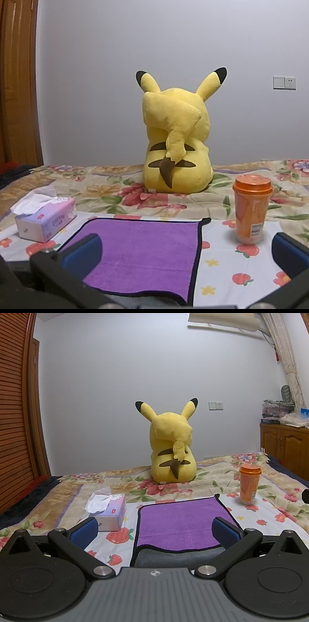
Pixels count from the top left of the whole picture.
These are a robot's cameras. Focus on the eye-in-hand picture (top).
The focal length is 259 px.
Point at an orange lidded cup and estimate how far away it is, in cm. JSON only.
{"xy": [251, 213], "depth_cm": 49.7}
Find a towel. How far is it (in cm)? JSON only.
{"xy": [145, 253], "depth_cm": 49.1}
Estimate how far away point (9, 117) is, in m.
1.526
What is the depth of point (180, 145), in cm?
80.4
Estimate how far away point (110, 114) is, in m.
1.854
